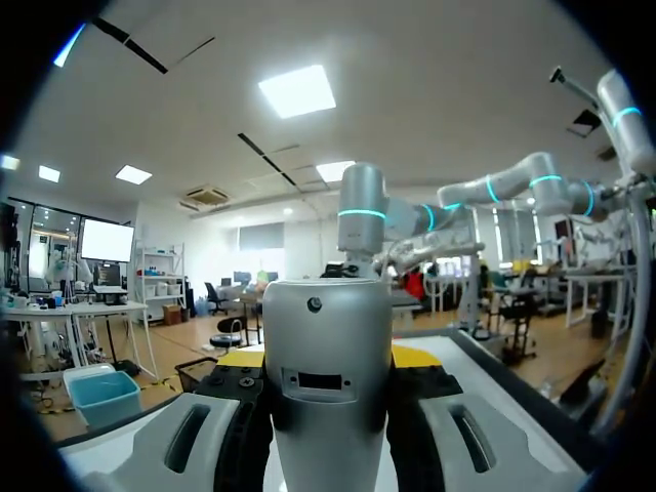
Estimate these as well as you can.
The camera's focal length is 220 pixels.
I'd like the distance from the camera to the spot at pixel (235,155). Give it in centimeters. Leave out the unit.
255

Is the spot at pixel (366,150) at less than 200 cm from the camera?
no

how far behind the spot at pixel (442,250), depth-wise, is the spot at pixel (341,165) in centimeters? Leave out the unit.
151

